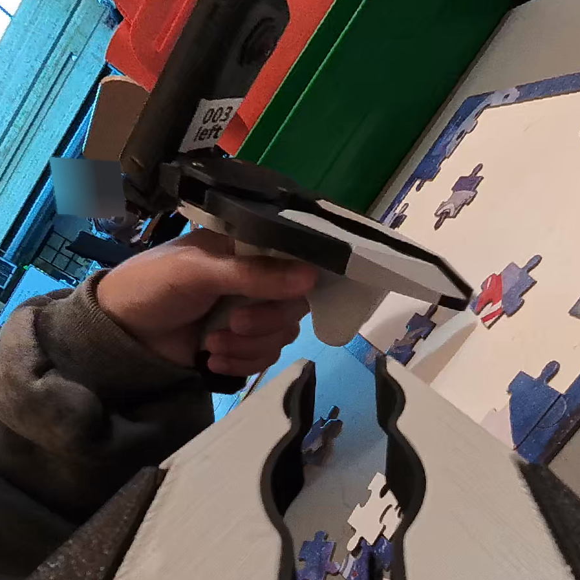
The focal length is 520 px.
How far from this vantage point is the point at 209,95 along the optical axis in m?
0.283

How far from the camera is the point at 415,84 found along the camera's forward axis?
493 mm

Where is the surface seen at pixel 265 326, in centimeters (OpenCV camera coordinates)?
(-1.2, 2.5, 30.0)

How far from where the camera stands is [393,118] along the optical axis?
19.48 inches

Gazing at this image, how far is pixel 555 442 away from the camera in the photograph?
177 millimetres

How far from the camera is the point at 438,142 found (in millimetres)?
458

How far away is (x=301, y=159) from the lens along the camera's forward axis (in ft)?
1.571

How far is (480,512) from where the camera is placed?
7.5cm

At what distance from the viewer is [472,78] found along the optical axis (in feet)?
1.584

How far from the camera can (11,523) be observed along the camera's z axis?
1.133 ft
